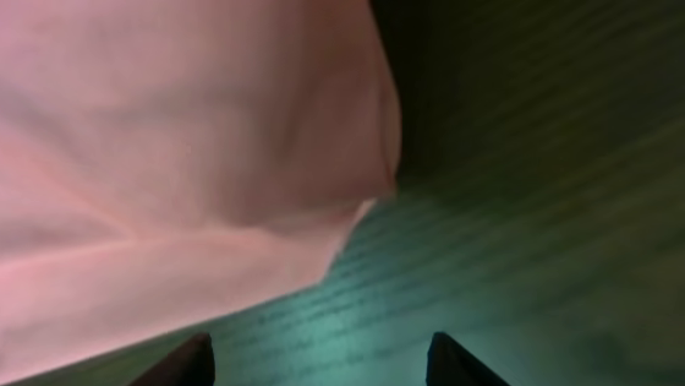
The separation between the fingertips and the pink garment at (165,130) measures 9.0 cm.
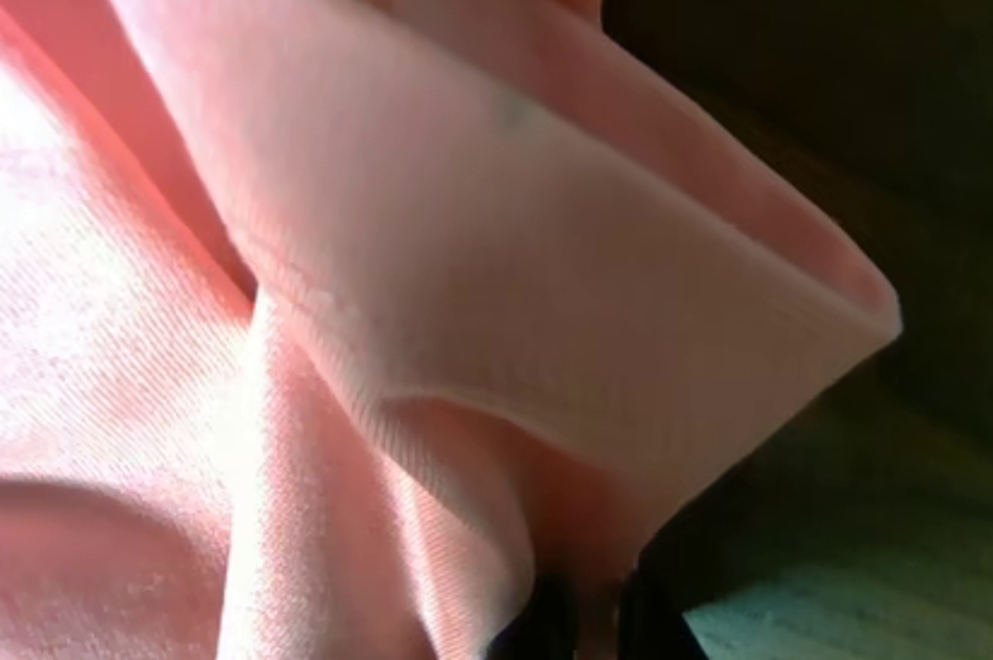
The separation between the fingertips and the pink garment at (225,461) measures 5.1 cm.
